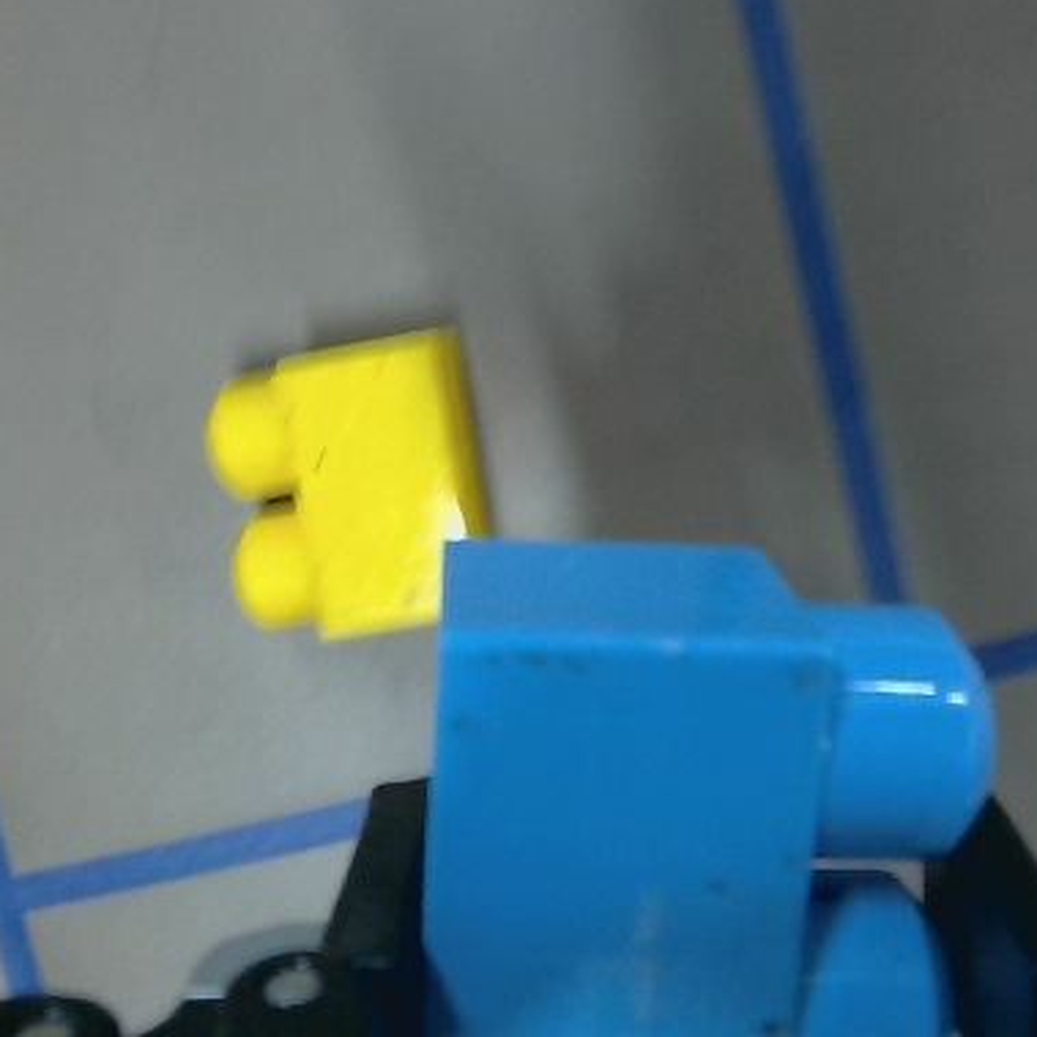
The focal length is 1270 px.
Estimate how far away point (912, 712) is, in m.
0.123
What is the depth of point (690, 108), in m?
0.307
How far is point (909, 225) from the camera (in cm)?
30.8
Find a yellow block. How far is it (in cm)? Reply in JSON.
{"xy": [357, 433], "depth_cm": 28.5}
